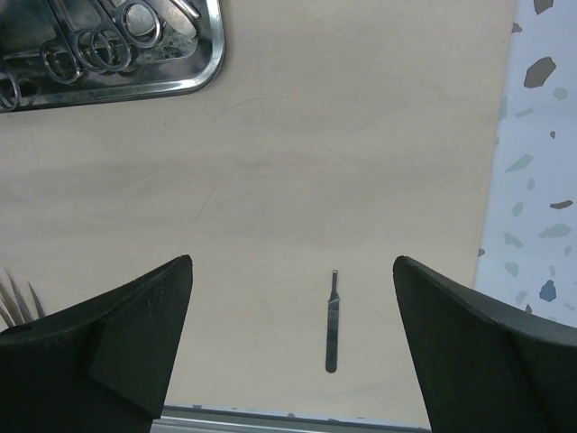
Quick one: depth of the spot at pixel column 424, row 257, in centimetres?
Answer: Close to 28.4 cm.
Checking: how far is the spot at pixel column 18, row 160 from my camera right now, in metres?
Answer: Roughly 0.289 m from the viewpoint.
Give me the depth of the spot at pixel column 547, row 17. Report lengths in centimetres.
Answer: Maybe 20.2 cm.
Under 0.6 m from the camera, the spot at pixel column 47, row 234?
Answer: yes
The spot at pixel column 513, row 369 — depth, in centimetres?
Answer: It's roughly 6.8 cm from the lens.
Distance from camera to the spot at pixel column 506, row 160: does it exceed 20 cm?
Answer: yes
